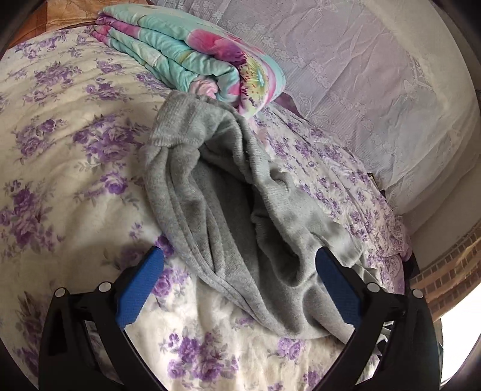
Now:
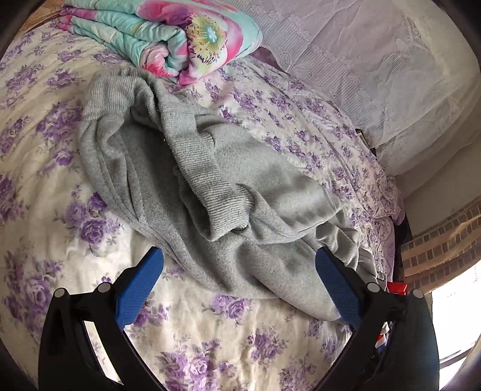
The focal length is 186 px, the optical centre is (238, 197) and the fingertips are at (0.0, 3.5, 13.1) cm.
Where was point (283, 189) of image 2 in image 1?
[325, 236]
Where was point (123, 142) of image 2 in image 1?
[194, 180]
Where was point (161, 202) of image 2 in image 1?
[239, 252]
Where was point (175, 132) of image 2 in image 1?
[263, 178]
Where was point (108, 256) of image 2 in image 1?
[177, 310]
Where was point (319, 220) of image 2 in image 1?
[351, 262]
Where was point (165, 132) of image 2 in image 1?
[256, 177]
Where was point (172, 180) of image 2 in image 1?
[247, 227]
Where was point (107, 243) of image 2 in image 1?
[175, 295]
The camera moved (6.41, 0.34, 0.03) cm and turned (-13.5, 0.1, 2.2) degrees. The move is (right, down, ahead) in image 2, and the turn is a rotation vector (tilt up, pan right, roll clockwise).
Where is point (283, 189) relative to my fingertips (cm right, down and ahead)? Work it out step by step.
Same point in image 1: (325, 236)
Lens distortion: too large to triangulate
Estimated depth ≈ 23.8 cm
Right of the camera = (x - centre x) · depth / focal length = (283 - 238) · 23.8 / 186 = 5.8 cm
Down from the camera = (y - centre y) · depth / focal length = (189 - 197) · 23.8 / 186 = -1.0 cm
From the fingertips = (right, down, depth) - fingertips = (5.8, -1.0, 23.8) - (0.0, 3.5, 13.1) = (5.8, -4.5, 10.7) cm
Between the fingers? no
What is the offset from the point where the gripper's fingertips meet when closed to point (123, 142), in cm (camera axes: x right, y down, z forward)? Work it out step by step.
Same point in image 1: (194, 180)
Lens distortion: too large to triangulate
Estimated depth ≈ 12.8 cm
Right of the camera ≈ -9.6 cm
Down from the camera ≈ -4.6 cm
From the fingertips = (right, down, depth) - fingertips = (-9.6, -4.6, 12.8) - (0.0, 3.5, 13.1) = (-9.6, -8.1, -0.3) cm
Between the fingers? no
